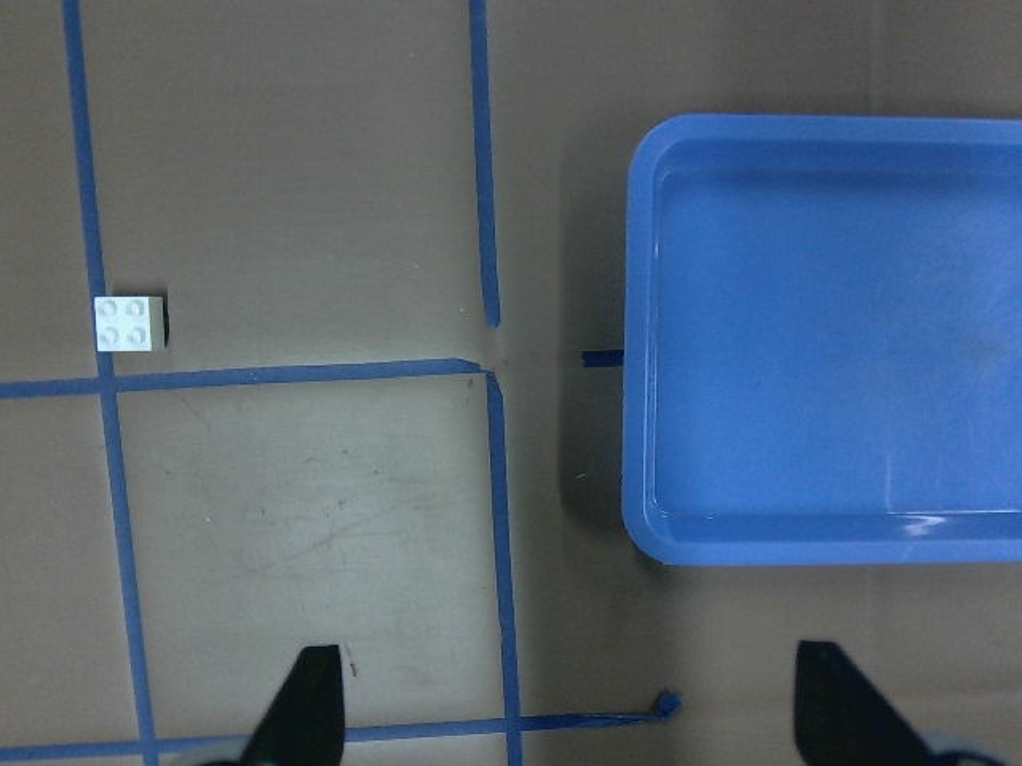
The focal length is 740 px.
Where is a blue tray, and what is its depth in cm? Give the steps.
Position in the image: (824, 331)
Edge pixels: (822, 118), (822, 562)
Apparent size = 562 − 118 = 444 px
Real size ≈ 26.3 cm
Depth = focal length × real size ÷ apparent size = 740 × 26.3 ÷ 444 = 43.8 cm
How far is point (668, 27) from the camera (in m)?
0.445
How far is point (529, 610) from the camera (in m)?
0.484
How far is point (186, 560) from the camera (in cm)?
47.5
